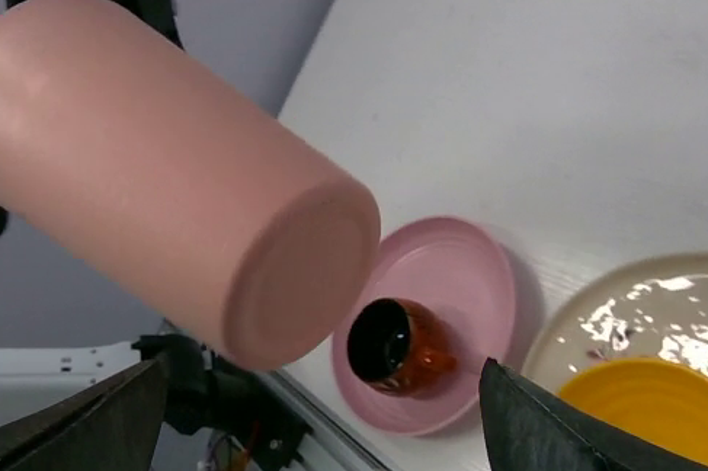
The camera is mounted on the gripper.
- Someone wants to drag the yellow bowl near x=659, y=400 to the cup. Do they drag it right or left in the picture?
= left
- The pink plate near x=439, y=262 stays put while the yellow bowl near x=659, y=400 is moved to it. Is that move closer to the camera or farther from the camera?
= farther
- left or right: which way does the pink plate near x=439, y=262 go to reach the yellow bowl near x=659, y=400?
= right
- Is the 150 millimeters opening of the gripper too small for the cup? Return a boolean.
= False
